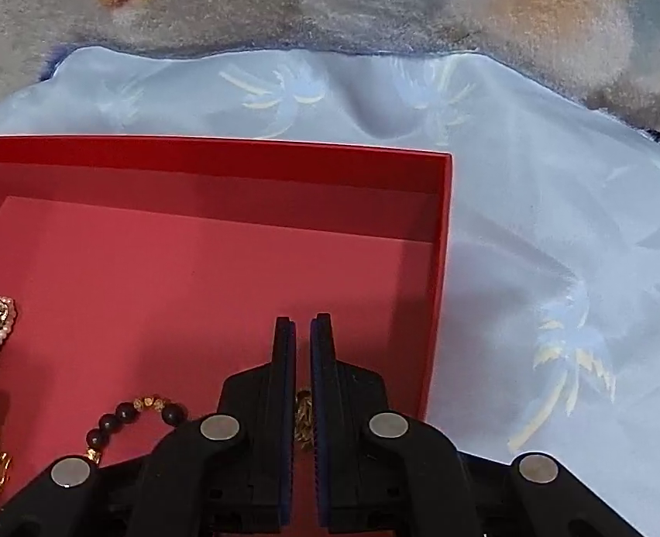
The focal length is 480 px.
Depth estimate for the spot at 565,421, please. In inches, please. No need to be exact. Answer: 6 in.
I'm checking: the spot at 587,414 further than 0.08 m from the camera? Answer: Yes.
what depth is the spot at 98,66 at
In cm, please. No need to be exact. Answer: 23 cm.
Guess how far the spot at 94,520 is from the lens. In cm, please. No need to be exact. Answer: 6 cm.
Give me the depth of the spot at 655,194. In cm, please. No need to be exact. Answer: 16 cm.
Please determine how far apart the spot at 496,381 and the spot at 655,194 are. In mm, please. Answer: 98 mm.
